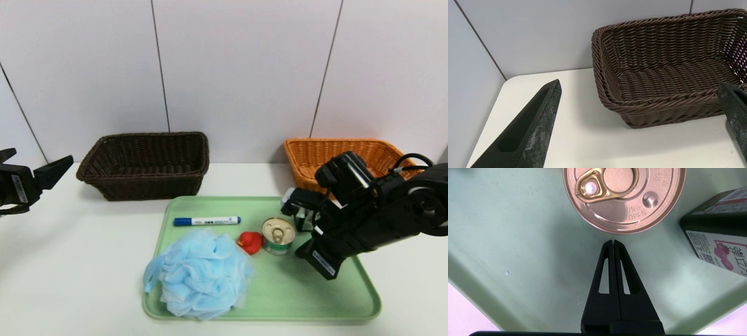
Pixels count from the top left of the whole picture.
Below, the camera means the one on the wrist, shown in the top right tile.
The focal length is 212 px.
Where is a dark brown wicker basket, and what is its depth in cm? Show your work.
Location: (701, 67)
Endpoints: (695, 13), (710, 116)
Size in pixels = √((710 - 695)² + (116 - 13)²) = 104 px
True size ≈ 19.0 cm
Distance from the camera = focal length · true size / size in pixels = 212 · 19.0 / 104 = 38.7 cm
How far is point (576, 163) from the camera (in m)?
0.319
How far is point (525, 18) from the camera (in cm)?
37.8
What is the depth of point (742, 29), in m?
0.388
